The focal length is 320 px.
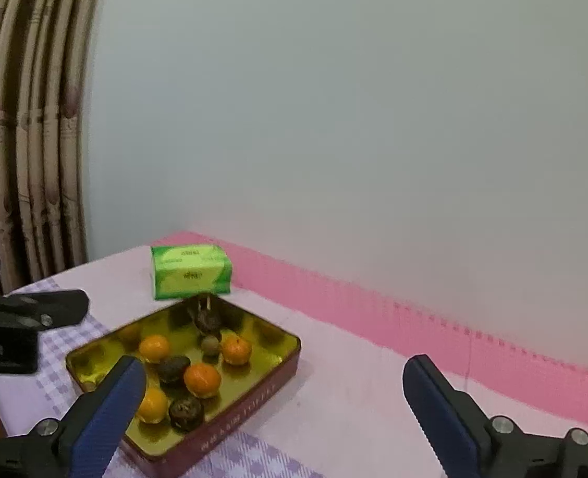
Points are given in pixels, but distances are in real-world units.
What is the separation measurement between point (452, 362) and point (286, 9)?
2.408ft

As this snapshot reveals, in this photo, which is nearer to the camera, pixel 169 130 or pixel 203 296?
pixel 203 296

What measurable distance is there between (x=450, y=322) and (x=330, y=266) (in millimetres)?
266

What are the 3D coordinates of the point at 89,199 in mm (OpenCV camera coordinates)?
(-798, -171, 1080)

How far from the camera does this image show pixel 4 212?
0.822m

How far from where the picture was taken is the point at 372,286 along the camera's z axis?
613mm

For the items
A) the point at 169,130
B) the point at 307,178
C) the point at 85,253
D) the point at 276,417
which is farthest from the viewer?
the point at 85,253

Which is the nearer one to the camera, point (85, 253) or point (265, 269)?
point (265, 269)

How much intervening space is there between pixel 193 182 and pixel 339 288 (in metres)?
0.448

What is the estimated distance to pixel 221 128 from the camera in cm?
70.3

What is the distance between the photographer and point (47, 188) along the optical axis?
96.7cm

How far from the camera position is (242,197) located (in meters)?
0.718

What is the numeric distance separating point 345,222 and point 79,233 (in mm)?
1121

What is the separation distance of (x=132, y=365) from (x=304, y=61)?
62.6 centimetres

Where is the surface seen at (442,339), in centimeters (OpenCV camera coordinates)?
(26.0, 16.8, 49.4)

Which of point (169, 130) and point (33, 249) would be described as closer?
point (169, 130)

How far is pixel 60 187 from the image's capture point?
103.6 centimetres

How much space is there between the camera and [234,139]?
692mm

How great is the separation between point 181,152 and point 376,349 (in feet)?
2.166

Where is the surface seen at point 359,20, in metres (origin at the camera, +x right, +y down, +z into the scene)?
(0.128, -0.413, 0.496)

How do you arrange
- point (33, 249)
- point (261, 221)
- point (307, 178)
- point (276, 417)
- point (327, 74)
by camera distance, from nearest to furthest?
point (276, 417)
point (327, 74)
point (307, 178)
point (261, 221)
point (33, 249)

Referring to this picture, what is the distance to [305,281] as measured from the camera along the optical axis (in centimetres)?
64.0

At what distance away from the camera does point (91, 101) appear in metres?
0.957
